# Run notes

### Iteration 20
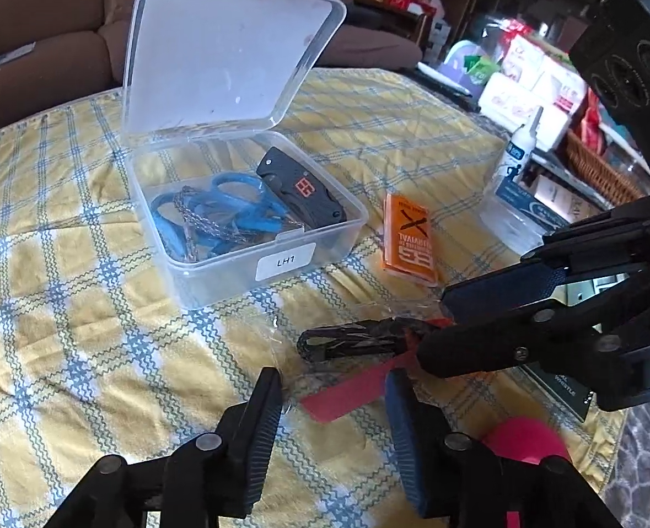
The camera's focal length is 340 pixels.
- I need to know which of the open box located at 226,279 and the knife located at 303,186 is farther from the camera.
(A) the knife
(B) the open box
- (A) the knife

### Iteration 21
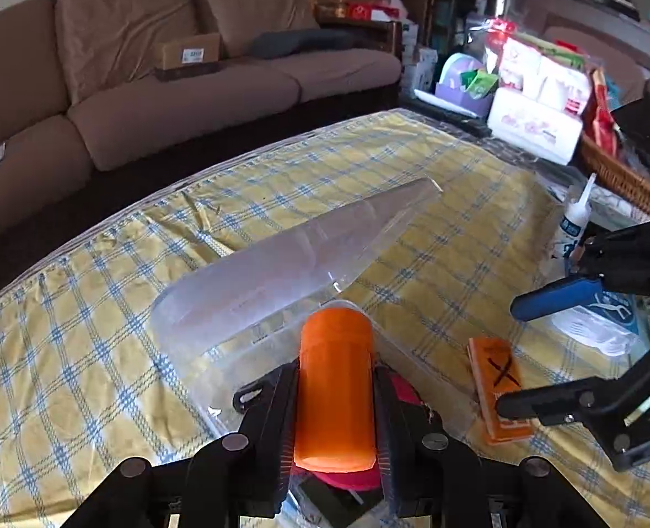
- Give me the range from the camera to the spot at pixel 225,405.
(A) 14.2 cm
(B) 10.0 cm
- (A) 14.2 cm
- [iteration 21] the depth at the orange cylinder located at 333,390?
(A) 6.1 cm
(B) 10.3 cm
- (B) 10.3 cm
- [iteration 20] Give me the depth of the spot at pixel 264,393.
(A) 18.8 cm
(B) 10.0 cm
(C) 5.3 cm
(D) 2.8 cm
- (B) 10.0 cm
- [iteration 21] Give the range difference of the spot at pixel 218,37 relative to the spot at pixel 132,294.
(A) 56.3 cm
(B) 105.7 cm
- (A) 56.3 cm
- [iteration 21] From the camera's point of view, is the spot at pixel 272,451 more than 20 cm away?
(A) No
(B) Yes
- (A) No
